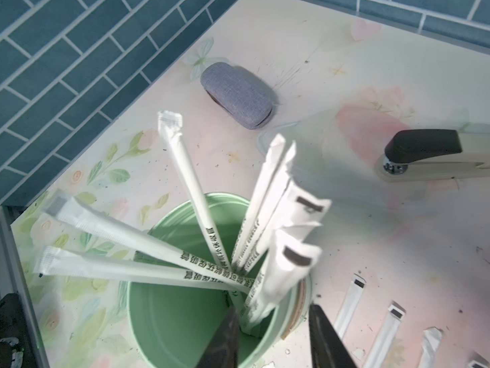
Q: What's the vertical misalignment between the gripper heading and the grey fabric case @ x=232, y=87, seen in the wrist cam? Report lengths in millimetres. A rough figure will do.
A: Up by 56 mm.
Q: Does the TCP fall short of the stapler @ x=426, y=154 after 74 mm along its heading?
A: Yes.
Q: Which way is the stapler from the gripper, left or right?
A: Right.
Q: Give the lateral move that would center the gripper on the grey fabric case. Report lengths in millimetres. A rough figure will do.
A: Left by 61 mm.
Q: Please report the distance between the lens and the grey fabric case. Report lengths in millimetres. A rough figure will do.
A: 369 mm.
